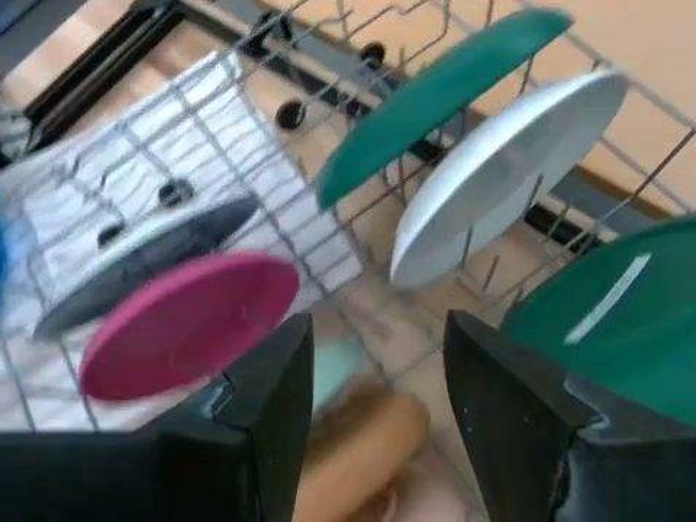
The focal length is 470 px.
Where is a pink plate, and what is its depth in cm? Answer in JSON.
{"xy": [200, 313], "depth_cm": 35.5}
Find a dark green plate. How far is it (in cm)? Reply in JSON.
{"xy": [690, 347], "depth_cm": 22.9}
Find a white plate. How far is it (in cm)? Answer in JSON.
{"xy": [477, 196], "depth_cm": 37.0}
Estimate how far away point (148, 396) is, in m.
0.391
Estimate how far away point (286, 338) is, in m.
0.089
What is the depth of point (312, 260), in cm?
55.6
